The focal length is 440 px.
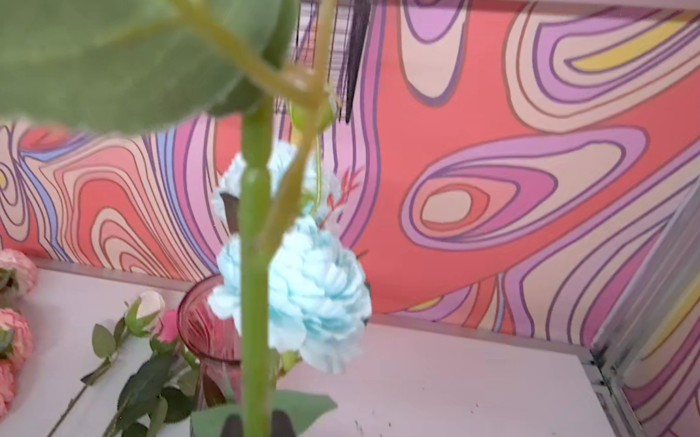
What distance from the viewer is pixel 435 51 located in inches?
20.31

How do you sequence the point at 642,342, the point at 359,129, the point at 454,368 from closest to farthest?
the point at 359,129 < the point at 454,368 < the point at 642,342

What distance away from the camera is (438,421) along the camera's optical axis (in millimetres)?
589

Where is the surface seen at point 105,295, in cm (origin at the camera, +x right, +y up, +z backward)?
(-38.2, -11.5, -63.0)

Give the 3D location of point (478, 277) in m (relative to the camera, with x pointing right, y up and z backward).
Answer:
(0.171, -0.077, -0.690)

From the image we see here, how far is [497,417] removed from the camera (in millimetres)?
612

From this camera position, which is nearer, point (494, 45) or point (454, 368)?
point (494, 45)

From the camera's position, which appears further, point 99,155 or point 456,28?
point 99,155

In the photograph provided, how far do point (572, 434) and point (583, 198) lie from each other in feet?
0.87

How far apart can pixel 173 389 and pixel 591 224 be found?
0.56 metres

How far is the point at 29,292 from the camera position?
0.60 m

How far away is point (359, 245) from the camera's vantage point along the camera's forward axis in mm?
663

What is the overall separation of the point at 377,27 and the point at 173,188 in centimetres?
35.0

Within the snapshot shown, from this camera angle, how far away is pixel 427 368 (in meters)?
0.65

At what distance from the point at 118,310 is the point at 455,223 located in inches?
19.64

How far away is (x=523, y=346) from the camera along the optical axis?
2.323ft

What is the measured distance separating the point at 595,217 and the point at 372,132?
29.5 centimetres

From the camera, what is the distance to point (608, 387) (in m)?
0.72

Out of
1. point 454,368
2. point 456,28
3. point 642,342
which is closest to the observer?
point 456,28

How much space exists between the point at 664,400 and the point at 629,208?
0.767 ft

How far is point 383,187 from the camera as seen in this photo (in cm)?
61.2

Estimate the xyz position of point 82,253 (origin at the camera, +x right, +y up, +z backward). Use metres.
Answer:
(-0.457, -0.059, -0.676)
